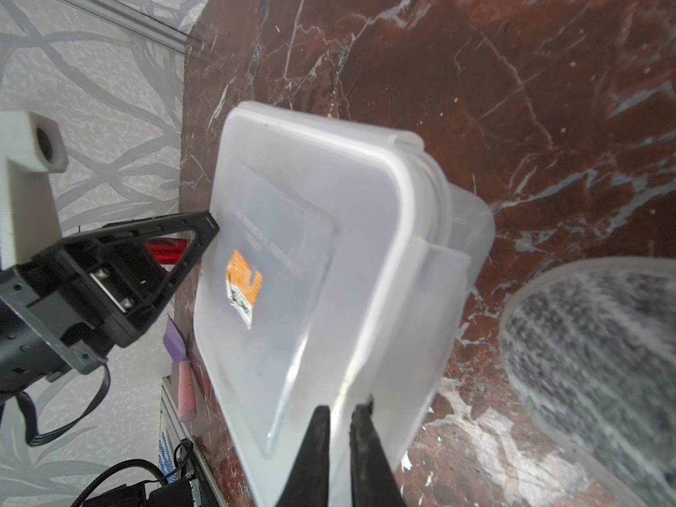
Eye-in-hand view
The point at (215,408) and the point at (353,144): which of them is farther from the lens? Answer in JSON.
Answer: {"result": "point at (215,408)"}
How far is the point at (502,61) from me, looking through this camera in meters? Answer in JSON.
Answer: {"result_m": 0.140}
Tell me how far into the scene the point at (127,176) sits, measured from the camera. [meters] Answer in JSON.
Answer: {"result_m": 0.611}
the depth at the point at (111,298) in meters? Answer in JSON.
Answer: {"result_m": 0.161}
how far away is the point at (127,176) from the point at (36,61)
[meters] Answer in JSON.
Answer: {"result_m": 0.215}
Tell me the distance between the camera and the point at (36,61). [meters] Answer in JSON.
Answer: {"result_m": 0.510}
